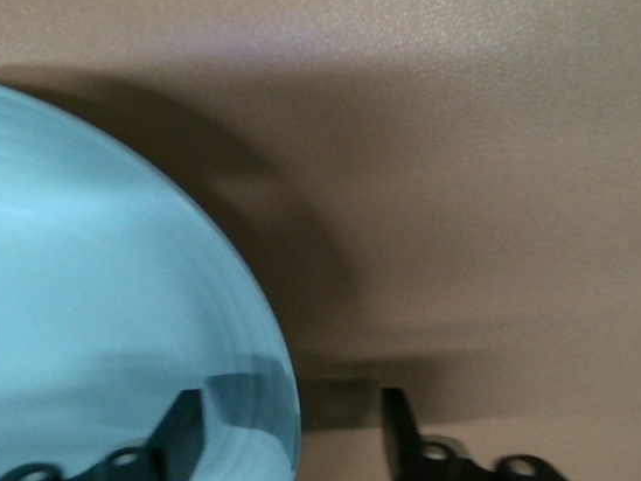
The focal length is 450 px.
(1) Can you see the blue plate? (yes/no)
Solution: yes
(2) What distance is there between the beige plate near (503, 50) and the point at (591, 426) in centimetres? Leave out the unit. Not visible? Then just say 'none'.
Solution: none
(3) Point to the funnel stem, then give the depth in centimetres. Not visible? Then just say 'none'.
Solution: none
